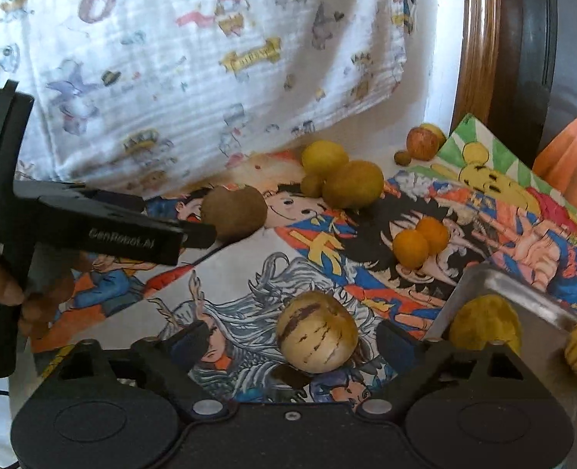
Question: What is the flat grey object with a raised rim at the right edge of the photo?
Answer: A metal tray

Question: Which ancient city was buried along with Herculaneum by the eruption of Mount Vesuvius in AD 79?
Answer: Pompeii

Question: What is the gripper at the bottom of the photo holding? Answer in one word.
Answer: Nothing

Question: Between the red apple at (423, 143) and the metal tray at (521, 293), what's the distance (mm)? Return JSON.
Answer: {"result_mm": 332}

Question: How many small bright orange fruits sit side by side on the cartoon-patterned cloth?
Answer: There are two small bright orange fruits.

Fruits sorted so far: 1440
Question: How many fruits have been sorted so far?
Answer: 1440 fruits

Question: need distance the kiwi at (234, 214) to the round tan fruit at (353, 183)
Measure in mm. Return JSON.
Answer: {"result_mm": 132}

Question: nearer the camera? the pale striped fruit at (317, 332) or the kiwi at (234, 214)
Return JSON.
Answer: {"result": "pale striped fruit"}

